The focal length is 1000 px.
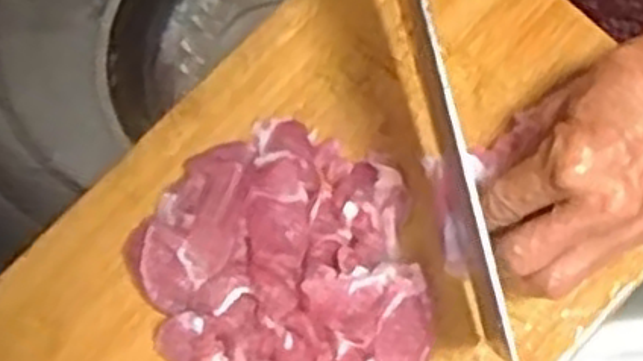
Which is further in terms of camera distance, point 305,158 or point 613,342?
point 613,342

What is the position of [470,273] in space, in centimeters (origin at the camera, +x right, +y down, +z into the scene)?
(7.0, 4.4, 46.2)

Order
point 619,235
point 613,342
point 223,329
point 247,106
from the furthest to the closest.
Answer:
point 613,342 → point 247,106 → point 223,329 → point 619,235

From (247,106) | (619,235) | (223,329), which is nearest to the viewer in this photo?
(619,235)

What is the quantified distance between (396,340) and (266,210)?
85 mm

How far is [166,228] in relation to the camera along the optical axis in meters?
0.481

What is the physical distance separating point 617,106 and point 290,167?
15.6 cm

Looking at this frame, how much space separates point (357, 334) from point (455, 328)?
5.3 centimetres

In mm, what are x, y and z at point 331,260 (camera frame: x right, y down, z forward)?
(5, 36, 460)

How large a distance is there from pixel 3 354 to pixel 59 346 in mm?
25

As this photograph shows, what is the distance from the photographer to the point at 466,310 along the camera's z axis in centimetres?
47.3

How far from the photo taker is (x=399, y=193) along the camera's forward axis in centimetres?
47.8

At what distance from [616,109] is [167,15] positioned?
1.059 feet

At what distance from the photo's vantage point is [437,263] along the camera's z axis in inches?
18.78

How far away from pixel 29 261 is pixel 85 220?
0.105ft

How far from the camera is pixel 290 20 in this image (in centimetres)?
51.2

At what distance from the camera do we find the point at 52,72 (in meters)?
0.662

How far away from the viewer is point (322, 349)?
17.74 inches

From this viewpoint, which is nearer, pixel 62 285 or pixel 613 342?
pixel 62 285

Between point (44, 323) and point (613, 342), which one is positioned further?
point (613, 342)

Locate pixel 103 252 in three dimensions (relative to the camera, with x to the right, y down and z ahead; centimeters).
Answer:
(-10.3, 3.5, 49.5)

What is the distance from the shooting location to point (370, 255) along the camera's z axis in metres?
0.465

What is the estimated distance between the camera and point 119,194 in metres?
0.502
